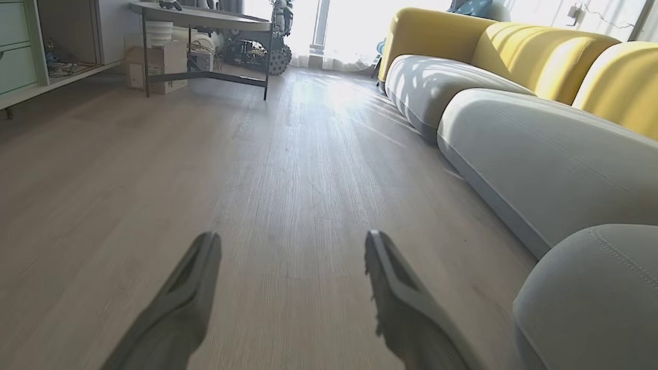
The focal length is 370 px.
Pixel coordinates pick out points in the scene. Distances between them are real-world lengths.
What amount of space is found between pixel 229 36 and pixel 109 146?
85.70 inches

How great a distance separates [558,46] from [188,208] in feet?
6.457

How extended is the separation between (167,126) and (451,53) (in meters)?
2.164

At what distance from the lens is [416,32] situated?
282.6 cm

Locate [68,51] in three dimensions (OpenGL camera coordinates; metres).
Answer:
(-1.303, 0.671, -1.730)

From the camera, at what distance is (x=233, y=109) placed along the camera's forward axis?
6.707ft

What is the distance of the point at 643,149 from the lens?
105.5cm

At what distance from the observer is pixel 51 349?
594 mm

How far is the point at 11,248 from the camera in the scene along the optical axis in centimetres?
79.7

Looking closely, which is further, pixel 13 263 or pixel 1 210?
pixel 1 210

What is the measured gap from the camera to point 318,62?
377.3 cm

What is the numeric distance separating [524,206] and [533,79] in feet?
4.097

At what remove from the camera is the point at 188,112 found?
1.900 meters

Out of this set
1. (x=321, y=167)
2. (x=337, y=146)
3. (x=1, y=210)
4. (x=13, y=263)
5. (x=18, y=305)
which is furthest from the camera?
(x=337, y=146)

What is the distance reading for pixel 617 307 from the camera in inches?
20.94

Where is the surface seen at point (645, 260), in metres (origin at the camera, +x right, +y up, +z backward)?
(0.462, -0.111, -0.547)

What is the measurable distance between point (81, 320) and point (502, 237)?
1.197 metres

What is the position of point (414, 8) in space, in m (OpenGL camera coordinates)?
(0.633, 1.321, -2.808)

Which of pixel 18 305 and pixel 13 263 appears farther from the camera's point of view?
pixel 13 263

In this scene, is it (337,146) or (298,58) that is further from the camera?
(298,58)

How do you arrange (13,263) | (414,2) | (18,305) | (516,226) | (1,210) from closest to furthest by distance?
1. (18,305)
2. (13,263)
3. (1,210)
4. (516,226)
5. (414,2)

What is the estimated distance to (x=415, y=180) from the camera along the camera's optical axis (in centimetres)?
153.5

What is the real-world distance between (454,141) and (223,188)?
100.6 centimetres
